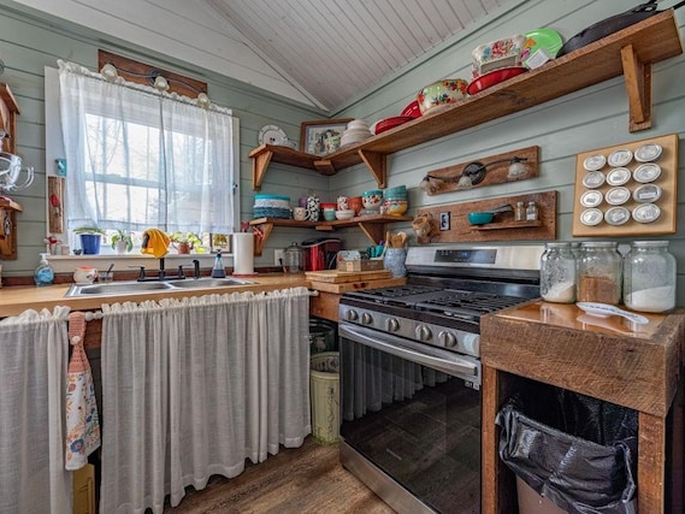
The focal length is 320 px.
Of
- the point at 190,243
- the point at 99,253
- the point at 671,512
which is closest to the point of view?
the point at 671,512

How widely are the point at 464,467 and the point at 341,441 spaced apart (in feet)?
2.33

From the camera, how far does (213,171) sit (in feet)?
7.03

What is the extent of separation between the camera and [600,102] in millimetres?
1367

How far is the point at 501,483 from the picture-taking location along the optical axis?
41.1 inches

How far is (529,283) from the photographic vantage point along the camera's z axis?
4.92ft

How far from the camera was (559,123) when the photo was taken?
1482 mm

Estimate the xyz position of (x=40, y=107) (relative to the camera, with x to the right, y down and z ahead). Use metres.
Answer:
(-1.60, -0.79, 1.59)

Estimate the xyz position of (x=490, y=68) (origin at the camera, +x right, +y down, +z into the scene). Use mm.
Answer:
(667, -860, 1489)

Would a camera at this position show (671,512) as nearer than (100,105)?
Yes

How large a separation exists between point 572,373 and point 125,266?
2.15 meters

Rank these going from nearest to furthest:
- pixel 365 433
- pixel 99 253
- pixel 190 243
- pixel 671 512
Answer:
pixel 671 512 → pixel 365 433 → pixel 99 253 → pixel 190 243

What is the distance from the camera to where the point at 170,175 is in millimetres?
1976

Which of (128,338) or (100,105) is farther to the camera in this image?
(100,105)

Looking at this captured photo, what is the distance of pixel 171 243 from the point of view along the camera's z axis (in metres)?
2.06

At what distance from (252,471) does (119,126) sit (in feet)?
6.68

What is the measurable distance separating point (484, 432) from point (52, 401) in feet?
4.83

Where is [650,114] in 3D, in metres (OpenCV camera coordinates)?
(1.13, -0.52, 1.24)

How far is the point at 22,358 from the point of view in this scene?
104 centimetres

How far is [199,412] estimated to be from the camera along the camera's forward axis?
1409 mm

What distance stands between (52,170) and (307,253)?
161cm

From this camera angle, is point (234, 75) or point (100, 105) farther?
point (234, 75)

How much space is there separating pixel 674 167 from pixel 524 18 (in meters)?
0.98
